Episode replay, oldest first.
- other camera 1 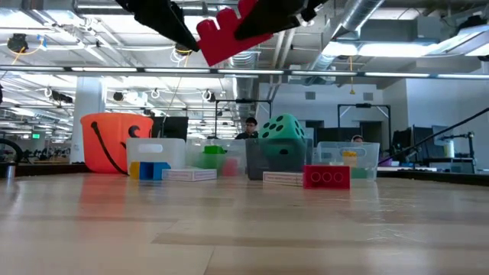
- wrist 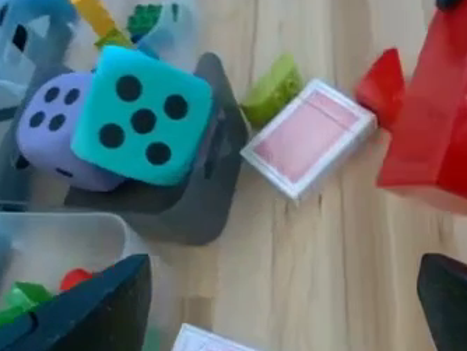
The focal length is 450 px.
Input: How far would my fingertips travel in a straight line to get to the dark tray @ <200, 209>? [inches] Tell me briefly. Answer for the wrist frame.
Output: That's about 8.7 inches.
